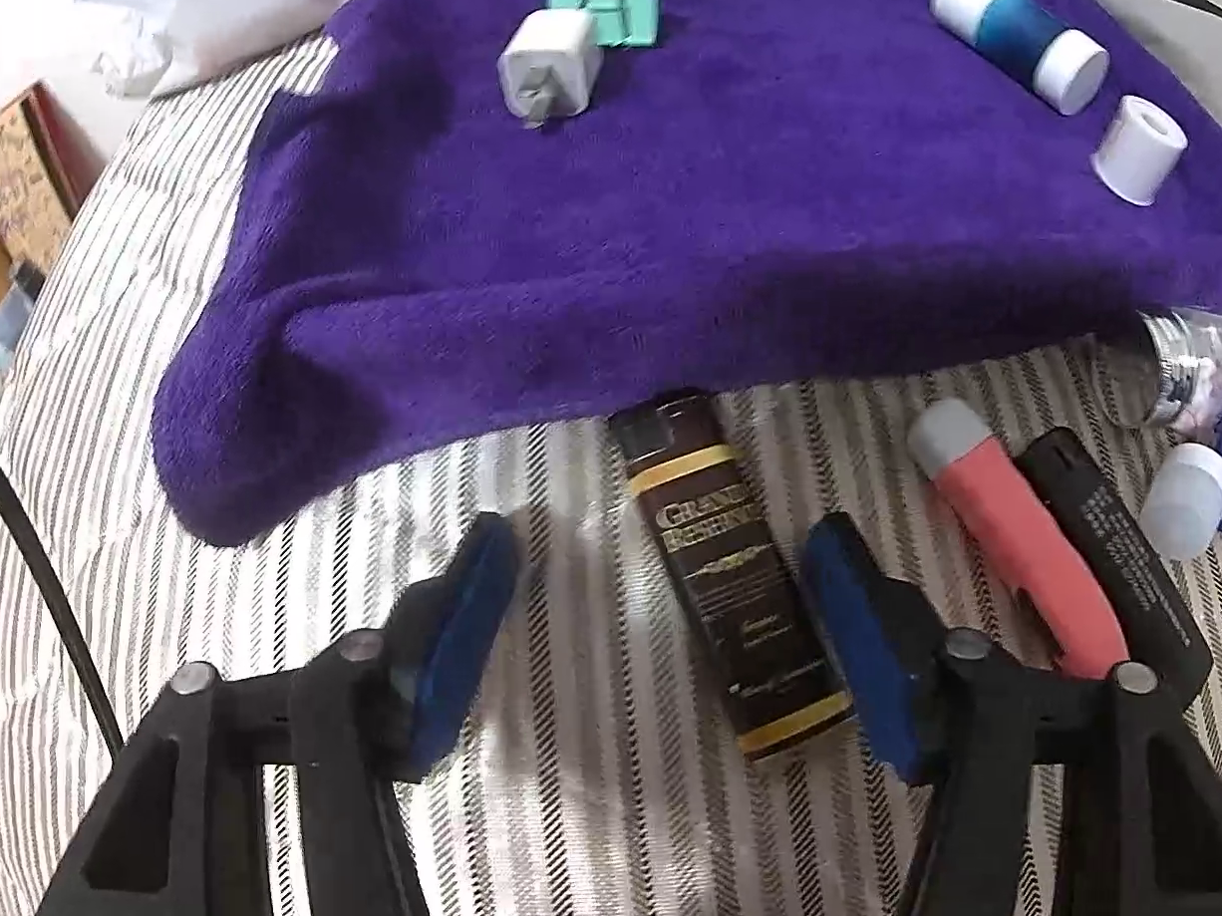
(1) Looking through the camera, how would the teal binder clip at (624, 6) have to move, left/right, up/down and forward/back, to end up at the purple towel at (807, 186)? In cm, please. Count right and up and forward as positive.
Solution: (5.7, -8.2, -3.1)
(2) Imagine the robot picked up the teal binder clip and placed it at the dark brown Grand Reserve lighter. Would it have moved the object closer to the camera or farther from the camera?
Solution: closer
(3) For moving the purple towel at (807, 186) to the dark brown Grand Reserve lighter, state the direction in the image: up or down.
Solution: down
(4) Robot gripper fingers open to 4 centimetres: is the dark brown Grand Reserve lighter too wide to fit between them?
Solution: no
